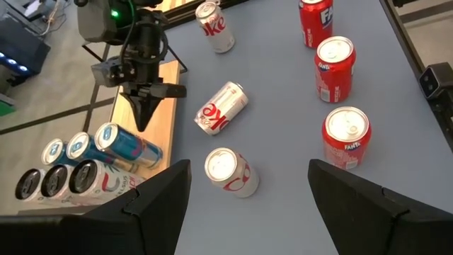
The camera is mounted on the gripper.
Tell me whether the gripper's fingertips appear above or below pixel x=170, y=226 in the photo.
above
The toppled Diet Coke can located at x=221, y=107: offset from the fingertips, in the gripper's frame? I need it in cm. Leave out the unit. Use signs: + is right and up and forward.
[-2.7, -6.5, 36.9]
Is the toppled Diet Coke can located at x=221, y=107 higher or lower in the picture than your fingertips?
higher
